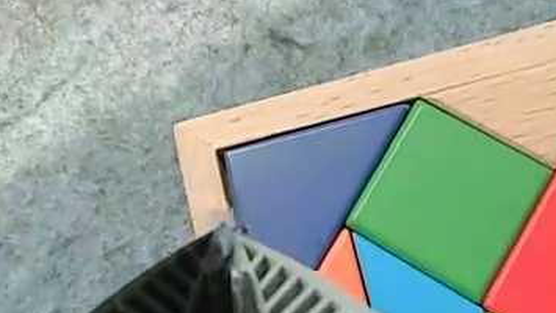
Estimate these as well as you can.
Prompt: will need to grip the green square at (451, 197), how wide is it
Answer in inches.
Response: approx. 1.3 inches

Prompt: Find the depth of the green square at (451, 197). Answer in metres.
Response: approx. 0.163 metres

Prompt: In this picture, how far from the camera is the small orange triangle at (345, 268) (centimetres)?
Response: approx. 16.5 centimetres

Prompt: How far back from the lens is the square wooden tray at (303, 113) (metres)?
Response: approx. 0.174 metres

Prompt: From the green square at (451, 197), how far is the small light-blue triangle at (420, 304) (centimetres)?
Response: approx. 2.5 centimetres

